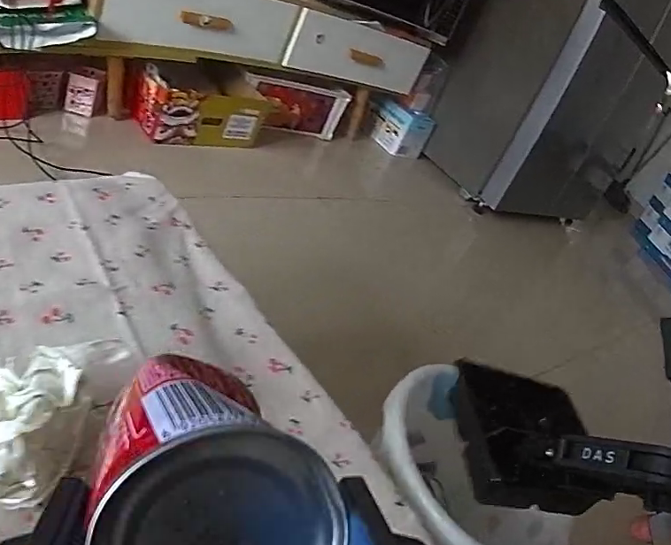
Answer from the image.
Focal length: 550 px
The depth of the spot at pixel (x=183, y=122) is 117.2cm.
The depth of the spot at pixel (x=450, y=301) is 118.9cm.
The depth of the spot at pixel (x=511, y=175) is 160.6cm.
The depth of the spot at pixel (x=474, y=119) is 166.2cm.
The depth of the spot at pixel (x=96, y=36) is 98.2cm.
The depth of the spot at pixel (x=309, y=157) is 144.5cm.
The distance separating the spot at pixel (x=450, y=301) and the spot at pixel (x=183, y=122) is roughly 71.0cm.
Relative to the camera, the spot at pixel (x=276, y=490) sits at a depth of 9.9cm.
